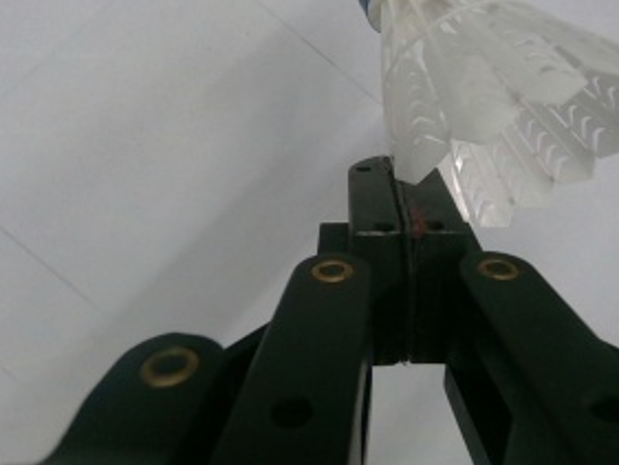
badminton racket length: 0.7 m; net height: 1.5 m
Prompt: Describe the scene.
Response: A black gripper with brass-coloured rings at its joints reaches up from the bottom of the view, its jaws closed or nearly closed. A white plastic-looking shuttlecock is at the upper right, next to the gripper's tips. The background is a plain pale surface with a few thin lines and soft shadows.

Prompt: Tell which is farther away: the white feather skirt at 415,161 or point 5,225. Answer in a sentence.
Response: Point 5,225 is further.

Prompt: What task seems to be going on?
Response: Grasping or handling a shuttlecock

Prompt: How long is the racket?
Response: The racket is 0.7 m long.

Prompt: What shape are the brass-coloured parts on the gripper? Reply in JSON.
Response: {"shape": "ring"}

